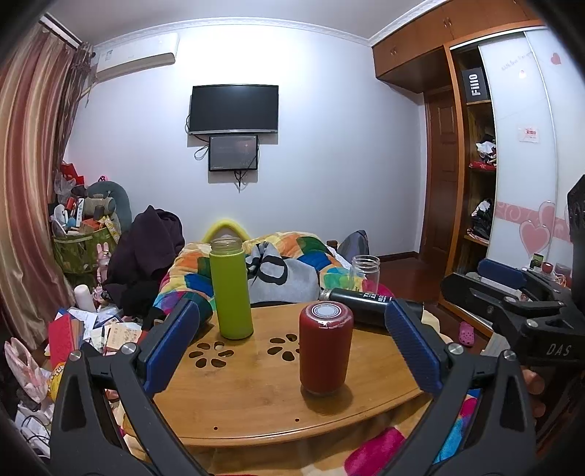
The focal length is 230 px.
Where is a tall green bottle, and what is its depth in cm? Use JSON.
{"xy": [226, 256], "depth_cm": 34.2}
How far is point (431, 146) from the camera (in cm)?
207.2
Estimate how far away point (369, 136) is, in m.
2.013
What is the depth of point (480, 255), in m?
1.329
